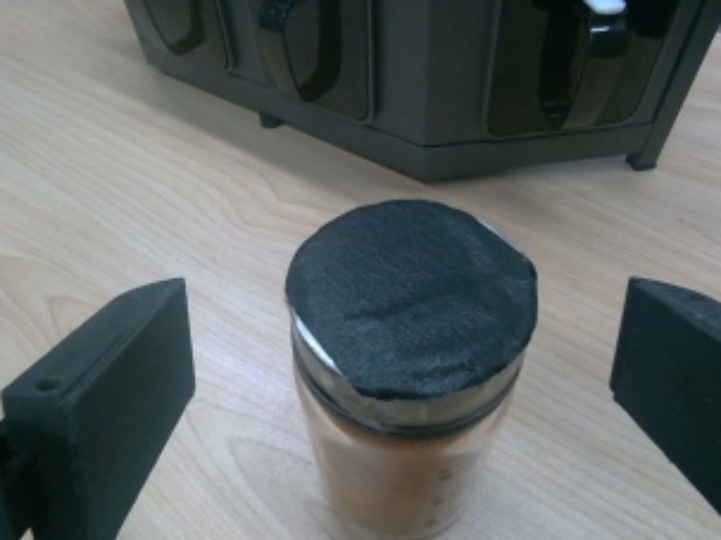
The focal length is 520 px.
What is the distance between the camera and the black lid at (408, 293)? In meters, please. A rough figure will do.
Roughly 0.12 meters
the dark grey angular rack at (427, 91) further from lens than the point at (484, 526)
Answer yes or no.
Yes
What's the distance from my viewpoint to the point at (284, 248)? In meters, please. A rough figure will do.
Roughly 0.28 meters
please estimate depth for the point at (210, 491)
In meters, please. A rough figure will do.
Roughly 0.20 meters
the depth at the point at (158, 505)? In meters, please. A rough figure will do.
Roughly 0.19 meters
